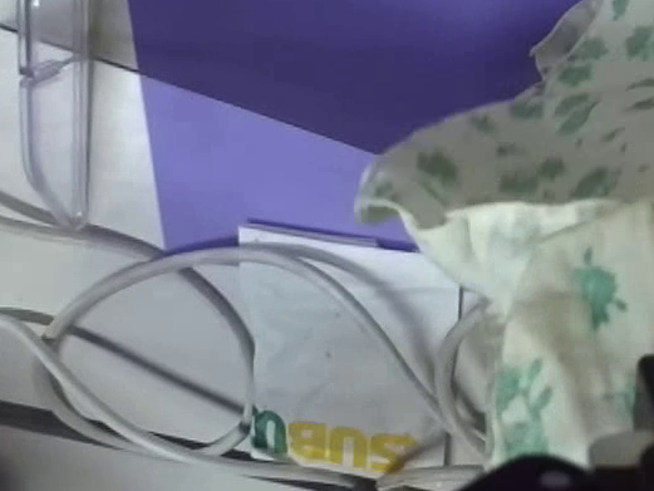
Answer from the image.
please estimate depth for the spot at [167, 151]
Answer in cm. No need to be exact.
53 cm

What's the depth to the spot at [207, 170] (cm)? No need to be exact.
53 cm

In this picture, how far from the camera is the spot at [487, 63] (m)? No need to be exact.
0.46 m

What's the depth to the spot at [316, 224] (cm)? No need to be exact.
52 cm

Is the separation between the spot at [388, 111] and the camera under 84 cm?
yes

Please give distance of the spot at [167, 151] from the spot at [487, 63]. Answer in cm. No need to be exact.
18 cm

